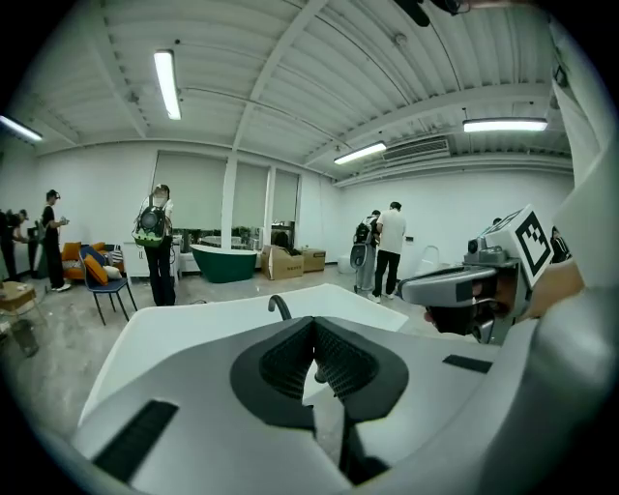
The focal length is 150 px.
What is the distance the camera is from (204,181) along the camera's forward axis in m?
2.414

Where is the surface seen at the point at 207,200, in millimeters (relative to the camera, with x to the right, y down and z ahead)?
(-2108, -949, 2531)

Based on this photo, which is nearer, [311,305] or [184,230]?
[311,305]

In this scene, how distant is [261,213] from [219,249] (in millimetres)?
1308

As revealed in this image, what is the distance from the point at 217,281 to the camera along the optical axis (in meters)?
2.260

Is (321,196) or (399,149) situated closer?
(399,149)

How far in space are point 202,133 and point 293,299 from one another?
320.0cm

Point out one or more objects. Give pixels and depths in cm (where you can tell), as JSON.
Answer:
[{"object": "faucet", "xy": [280, 305]}, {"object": "green tub", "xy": [223, 260], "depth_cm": 219.3}]

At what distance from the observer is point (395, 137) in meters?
2.032

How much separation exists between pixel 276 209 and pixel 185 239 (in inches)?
82.81

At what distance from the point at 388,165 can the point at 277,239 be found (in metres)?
3.011

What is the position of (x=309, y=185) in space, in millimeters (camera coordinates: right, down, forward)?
(-37, -1650, 3697)

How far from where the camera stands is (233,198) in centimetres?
277.7

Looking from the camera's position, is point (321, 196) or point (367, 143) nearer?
point (367, 143)

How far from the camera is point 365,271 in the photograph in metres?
2.327

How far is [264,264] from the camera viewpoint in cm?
287.7

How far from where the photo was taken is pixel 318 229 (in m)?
4.016

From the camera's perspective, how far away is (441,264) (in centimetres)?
220.3
